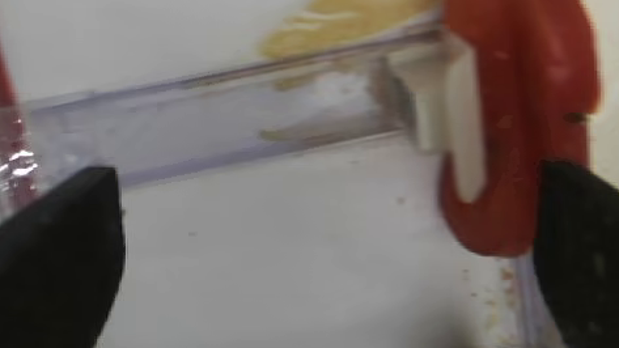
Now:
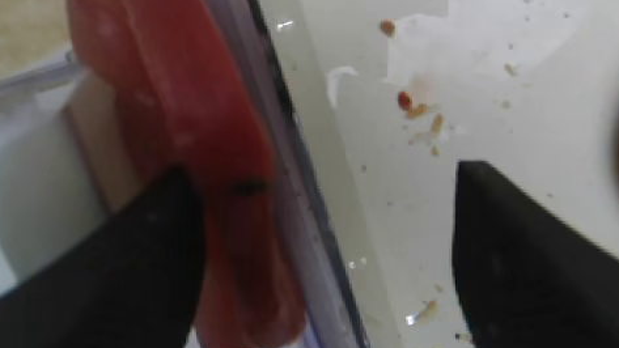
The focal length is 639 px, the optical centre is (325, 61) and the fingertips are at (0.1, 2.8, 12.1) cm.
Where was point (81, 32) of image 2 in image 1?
[455, 8]
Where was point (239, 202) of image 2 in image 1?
[566, 126]
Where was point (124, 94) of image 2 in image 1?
[484, 52]
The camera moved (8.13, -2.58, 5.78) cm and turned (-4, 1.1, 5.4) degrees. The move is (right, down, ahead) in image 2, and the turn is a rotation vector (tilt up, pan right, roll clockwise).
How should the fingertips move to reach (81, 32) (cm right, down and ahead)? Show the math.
In image 1: (455, 8)
Lens distortion: small
Corrected for the turn = (455, 8) rotated by (4, -1.1, -5.4) degrees = (436, -48)
Disparity in x = 436 - 81 = 355 px
Pixels from centre = 436 - 325 = 111 px
Depth = (focal length * move right - pixels from centre * move ahead) / disparity = (639 * 8.13 - 111 * 5.78) / 355 = (5195.07 - 641.58) / 355 = 4553.49 / 355 = 12.8 cm
Right of the camera = (x - centre x) * depth / focal length = (81 - 325) * 12.8 / 639 = -4.9 cm
Down from the camera = (y - centre y) * depth / focal length = (32 - 61) * 12.8 / 639 = -0.6 cm
Offset = (right, down, depth) - fingertips = (-4.9, -0.6, 12.8) - (0.1, 2.8, 12.1) = (-5.0, -3.4, 0.7) cm
Is that point where the fingertips would close? no
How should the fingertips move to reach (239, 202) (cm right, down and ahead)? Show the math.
In image 1: (566, 126)
Lens distortion: small
Corrected for the turn = (566, 126) rotated by (4, -1.1, -5.4) degrees = (554, 59)
Disparity in x = 554 - 239 = 315 px
Pixels from centre = 554 - 325 = 229 px
Depth = (focal length * move right - pixels from centre * move ahead) / disparity = (639 * 8.13 - 229 * 5.78) / 315 = (5195.07 - 1323.62) / 315 = 3871.45 / 315 = 12.3 cm
Right of the camera = (x - centre x) * depth / focal length = (239 - 325) * 12.3 / 639 = -1.7 cm
Down from the camera = (y - centre y) * depth / focal length = (202 - 61) * 12.3 / 639 = 2.7 cm
Offset = (right, down, depth) - fingertips = (-1.7, 2.7, 12.3) - (0.1, 2.8, 12.1) = (-1.8, -0.1, 0.2) cm
Is that point where the fingertips would close? yes
